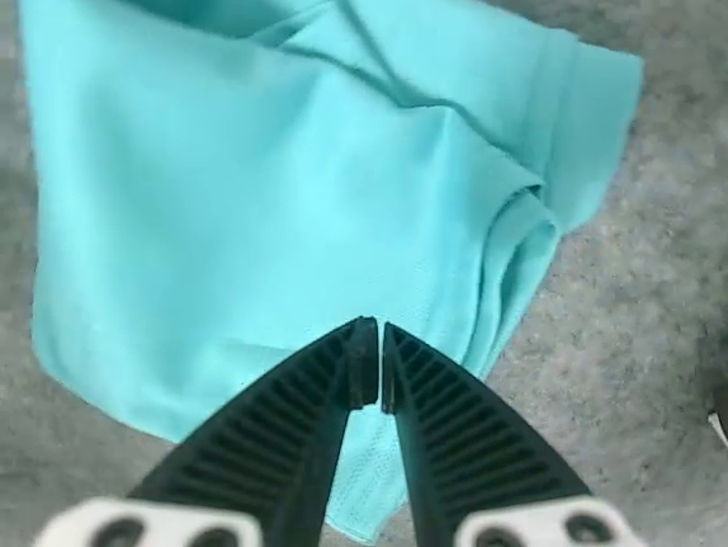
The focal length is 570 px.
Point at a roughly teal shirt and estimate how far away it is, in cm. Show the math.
Position in the image: (292, 141)
Opposite edges: (39, 193), (616, 167)
Apparent size = √((616 − 39)² + (193 − 167)²) = 578 px
Physical size ≈ 18.3 cm
Depth = focal length × physical size ÷ apparent size = 570 × 18.3 ÷ 578 = 18.0 cm
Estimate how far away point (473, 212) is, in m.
0.18
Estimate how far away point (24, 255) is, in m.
0.21
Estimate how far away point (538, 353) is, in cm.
21.9
